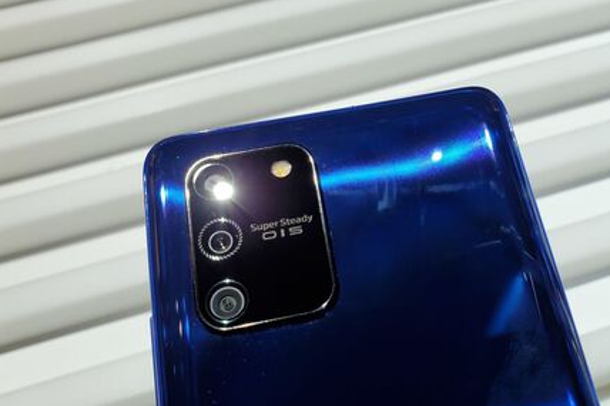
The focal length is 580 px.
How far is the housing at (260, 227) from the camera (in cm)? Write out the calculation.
Edges: (243, 151), (271, 324)
True size: about 3.3 cm
Size in the image = sqrt((271 - 243)^2 + (324 - 151)^2) = 175 px
Depth = focal length * true size / size in the image = 580 * 3.3 / 175 = 10.9 cm
